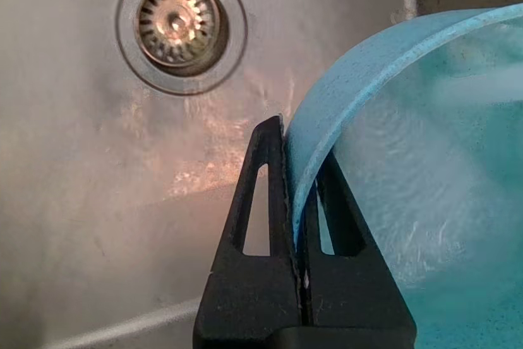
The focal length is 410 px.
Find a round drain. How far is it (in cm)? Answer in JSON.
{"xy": [180, 26], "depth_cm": 36.4}
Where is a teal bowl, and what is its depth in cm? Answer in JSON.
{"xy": [500, 185], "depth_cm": 17.5}
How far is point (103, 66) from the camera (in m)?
0.349
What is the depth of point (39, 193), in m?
0.353
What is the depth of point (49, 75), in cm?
33.7
